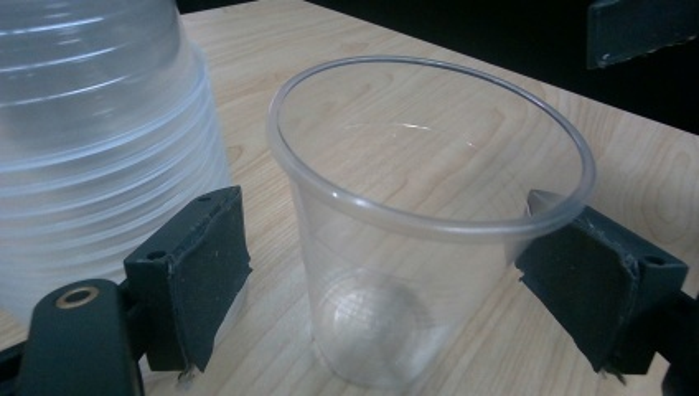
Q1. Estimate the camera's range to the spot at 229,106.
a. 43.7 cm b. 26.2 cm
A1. b

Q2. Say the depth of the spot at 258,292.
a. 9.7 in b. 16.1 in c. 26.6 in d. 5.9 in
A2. d

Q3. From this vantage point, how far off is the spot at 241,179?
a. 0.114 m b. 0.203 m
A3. b

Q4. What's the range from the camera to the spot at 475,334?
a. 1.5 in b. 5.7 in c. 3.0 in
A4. b

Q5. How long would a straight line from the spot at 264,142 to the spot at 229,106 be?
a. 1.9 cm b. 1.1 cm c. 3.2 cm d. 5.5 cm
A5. d

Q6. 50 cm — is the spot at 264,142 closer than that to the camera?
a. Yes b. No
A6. a

